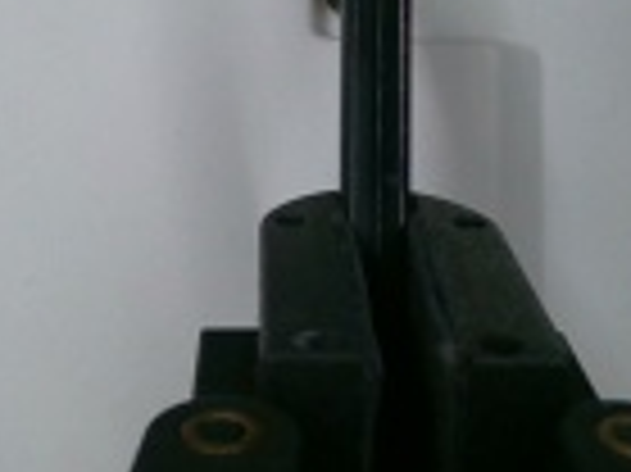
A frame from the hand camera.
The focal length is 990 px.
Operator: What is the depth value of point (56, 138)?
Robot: Somewhere near 16.9 centimeters.
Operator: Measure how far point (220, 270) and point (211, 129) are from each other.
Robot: Estimated: 2.4 centimeters.
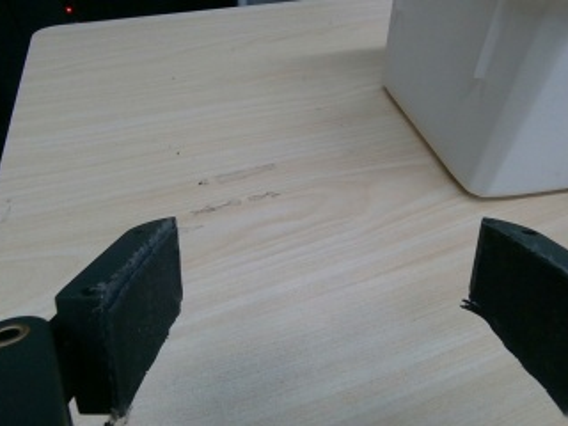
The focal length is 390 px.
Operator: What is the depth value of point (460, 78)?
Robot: Somewhere near 21.4 centimeters.
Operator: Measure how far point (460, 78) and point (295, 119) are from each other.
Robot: Estimated: 12.1 centimeters.
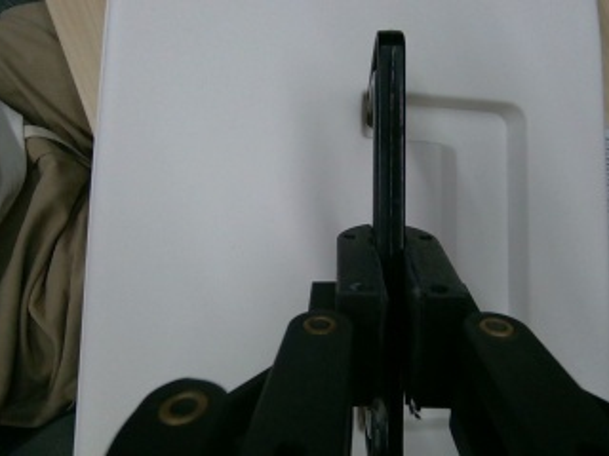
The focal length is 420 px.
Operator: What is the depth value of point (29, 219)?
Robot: Somewhere near 37.7 centimeters.
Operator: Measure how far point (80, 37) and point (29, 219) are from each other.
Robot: Estimated: 16.1 centimeters.
